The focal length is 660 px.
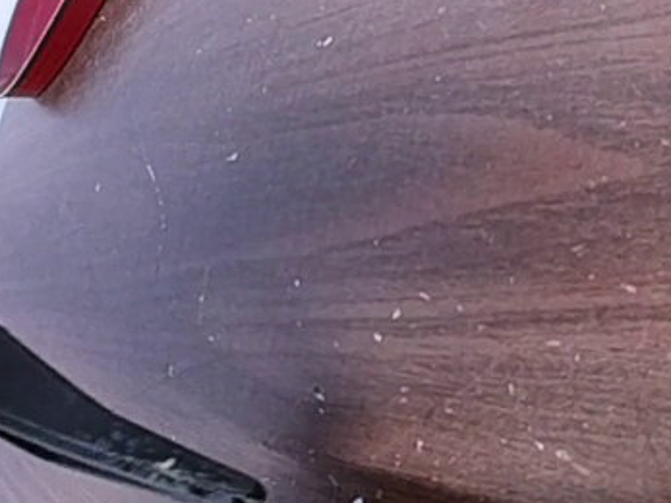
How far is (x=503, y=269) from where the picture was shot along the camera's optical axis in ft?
0.392

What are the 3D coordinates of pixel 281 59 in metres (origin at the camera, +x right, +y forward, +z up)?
(-0.017, 0.199, 0.060)

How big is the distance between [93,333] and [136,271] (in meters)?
0.041

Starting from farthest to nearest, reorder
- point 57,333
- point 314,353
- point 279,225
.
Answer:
point 57,333 > point 279,225 > point 314,353

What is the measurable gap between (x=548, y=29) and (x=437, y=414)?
8.1 centimetres

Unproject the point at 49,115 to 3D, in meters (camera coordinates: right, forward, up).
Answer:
(-0.199, 0.423, 0.096)

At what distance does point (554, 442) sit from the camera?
0.102 meters

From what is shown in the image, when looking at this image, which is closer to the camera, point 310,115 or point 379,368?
point 379,368

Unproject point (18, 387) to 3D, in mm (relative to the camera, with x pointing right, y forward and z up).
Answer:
(-58, 108, -24)

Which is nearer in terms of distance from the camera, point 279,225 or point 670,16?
point 670,16

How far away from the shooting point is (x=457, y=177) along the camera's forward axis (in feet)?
0.438

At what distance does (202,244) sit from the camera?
20.6cm

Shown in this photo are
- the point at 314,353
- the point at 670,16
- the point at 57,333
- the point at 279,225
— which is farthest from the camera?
the point at 57,333

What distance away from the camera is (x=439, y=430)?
0.396 ft

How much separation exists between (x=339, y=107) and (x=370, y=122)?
0.048ft

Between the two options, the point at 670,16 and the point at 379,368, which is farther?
the point at 379,368

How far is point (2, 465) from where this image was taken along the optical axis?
1.085 feet

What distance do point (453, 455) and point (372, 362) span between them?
3.0 centimetres

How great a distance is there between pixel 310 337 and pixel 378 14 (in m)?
0.087

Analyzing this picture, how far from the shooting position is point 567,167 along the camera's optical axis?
0.114 m

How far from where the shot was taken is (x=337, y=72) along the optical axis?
0.574 ft

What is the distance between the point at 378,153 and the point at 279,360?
56 mm

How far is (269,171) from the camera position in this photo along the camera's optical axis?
187 mm
